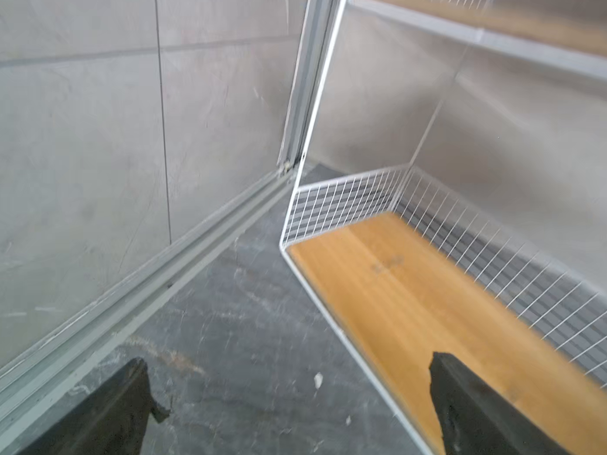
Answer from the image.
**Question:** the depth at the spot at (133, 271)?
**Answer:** around 12.7 in

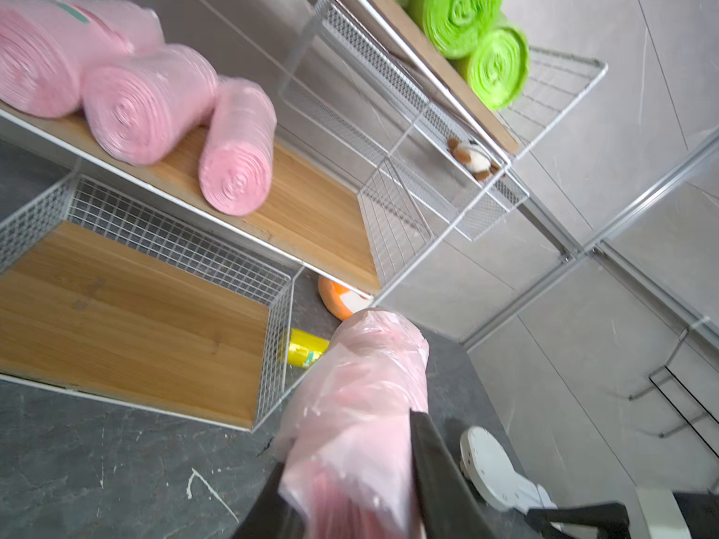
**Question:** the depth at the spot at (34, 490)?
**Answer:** around 10.2 in

